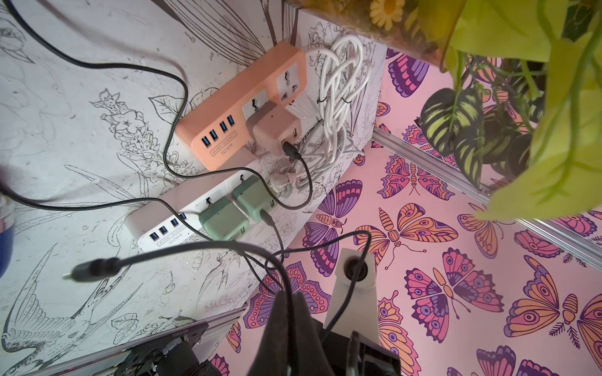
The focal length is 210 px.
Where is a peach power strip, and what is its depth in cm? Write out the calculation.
Location: (212, 129)
Edge pixels: (191, 150), (303, 52)
Size in the image = sqrt((303 - 191)^2 + (150 - 52)^2) = 149 px
Physical size ≈ 15.6 cm
Distance from the camera = focal length * physical size / size in the image = 210 * 15.6 / 149 = 22.0 cm
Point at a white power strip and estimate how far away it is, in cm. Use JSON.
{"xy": [157, 230], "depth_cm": 21.7}
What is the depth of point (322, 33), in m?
0.288
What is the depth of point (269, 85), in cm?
22.4
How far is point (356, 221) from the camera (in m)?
0.719
